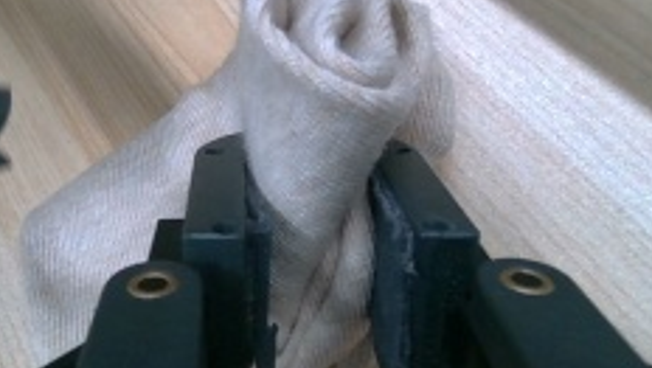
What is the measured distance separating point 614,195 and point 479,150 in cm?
2.4

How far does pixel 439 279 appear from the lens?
2.63 inches

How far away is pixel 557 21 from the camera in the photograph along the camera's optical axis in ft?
0.428

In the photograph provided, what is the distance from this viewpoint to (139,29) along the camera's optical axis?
15.0 cm

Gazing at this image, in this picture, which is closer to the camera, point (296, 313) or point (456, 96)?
point (296, 313)

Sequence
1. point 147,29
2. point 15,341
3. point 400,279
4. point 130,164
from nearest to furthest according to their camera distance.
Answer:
1. point 400,279
2. point 130,164
3. point 15,341
4. point 147,29

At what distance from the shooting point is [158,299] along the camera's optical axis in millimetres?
57

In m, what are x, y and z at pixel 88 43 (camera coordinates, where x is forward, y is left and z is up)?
(0.152, 0.062, 0.037)

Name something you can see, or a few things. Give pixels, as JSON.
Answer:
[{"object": "sock", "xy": [316, 71]}]

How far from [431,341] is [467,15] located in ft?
0.285

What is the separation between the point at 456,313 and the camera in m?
0.068

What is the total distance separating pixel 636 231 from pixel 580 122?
0.073ft

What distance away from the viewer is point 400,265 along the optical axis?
6.8cm

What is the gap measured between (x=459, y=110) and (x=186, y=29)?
0.068m

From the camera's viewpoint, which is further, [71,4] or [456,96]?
[71,4]

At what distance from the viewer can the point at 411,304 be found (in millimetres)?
67

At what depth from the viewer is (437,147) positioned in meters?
0.120

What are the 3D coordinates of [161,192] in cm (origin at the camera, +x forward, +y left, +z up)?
(9.6, 2.6, -0.1)
